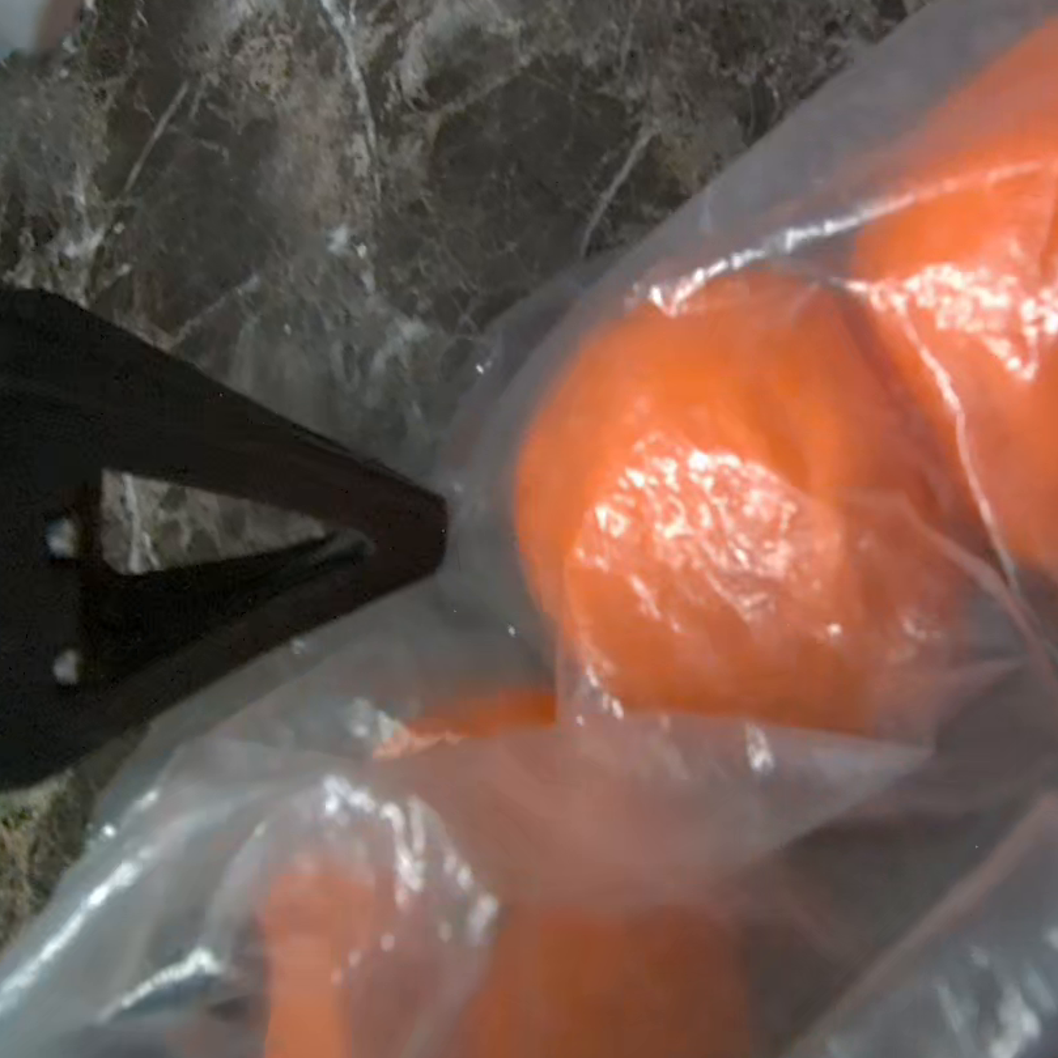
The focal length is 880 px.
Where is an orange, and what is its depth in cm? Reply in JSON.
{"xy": [723, 496], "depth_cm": 13.0}
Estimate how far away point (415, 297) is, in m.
0.232
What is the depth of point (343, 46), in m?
0.276
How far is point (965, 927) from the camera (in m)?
0.108
